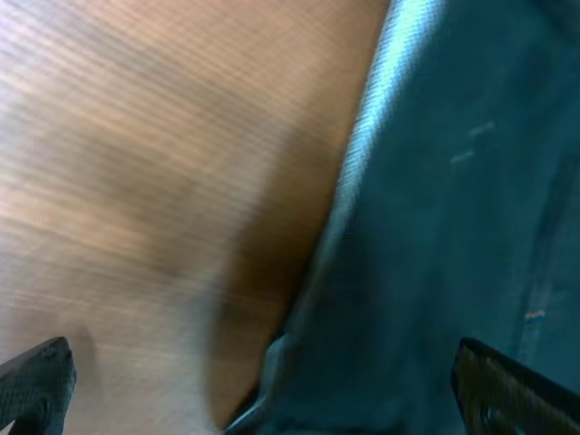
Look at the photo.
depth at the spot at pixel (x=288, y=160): 120 mm
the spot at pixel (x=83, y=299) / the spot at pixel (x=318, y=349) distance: 81 mm
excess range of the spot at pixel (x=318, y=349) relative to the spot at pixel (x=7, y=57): 60 mm
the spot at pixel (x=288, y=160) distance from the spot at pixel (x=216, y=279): 42 mm
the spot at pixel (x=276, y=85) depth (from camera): 113 mm
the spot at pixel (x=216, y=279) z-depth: 118 mm
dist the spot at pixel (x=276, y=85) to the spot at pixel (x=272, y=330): 78 mm
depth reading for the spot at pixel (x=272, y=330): 131 mm
